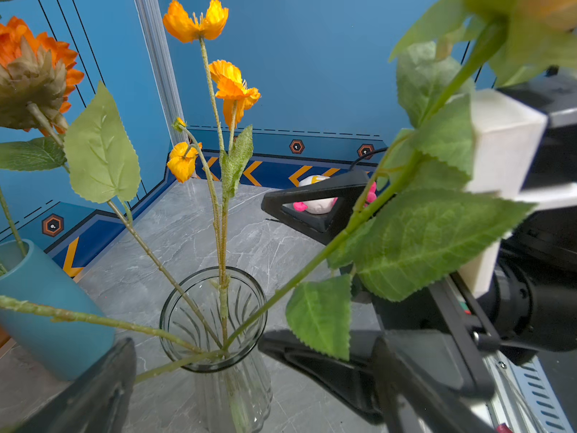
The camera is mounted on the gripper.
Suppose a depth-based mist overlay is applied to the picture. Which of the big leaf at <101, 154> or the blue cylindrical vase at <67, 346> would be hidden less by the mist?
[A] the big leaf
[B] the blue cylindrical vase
A
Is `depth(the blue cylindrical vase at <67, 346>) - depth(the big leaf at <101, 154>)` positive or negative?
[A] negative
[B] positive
B
